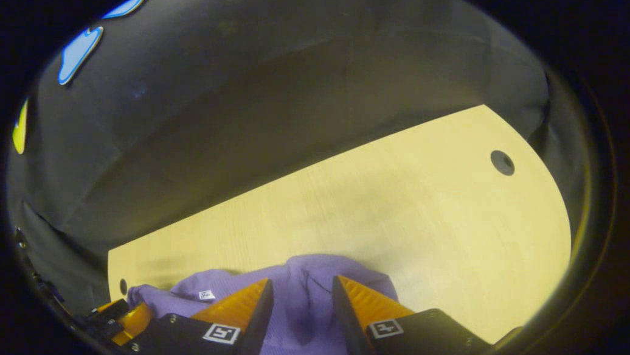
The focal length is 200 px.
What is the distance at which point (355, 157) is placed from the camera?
308 millimetres

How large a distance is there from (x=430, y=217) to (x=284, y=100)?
24.5cm

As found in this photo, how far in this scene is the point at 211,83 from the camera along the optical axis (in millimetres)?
165

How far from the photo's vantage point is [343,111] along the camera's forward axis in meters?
0.256

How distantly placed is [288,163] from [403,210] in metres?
0.192

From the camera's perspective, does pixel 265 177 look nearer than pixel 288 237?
No

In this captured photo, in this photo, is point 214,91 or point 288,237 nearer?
point 214,91

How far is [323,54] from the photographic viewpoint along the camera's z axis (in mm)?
177

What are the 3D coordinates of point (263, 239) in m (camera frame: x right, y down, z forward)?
(-0.073, 0.100, 0.260)

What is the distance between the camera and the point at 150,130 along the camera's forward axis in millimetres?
176

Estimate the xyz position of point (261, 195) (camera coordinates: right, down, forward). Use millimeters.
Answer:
(-89, 34, 312)

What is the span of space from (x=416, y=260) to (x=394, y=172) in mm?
142

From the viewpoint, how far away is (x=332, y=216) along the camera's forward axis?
255 millimetres

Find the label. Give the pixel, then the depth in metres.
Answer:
(205, 295), 0.200 metres

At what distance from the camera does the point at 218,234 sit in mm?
285

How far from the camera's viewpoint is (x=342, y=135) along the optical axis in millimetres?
297

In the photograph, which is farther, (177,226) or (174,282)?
(177,226)

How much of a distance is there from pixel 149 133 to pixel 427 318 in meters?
0.328

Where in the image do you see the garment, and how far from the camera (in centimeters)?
(303,333), 14.4 centimeters
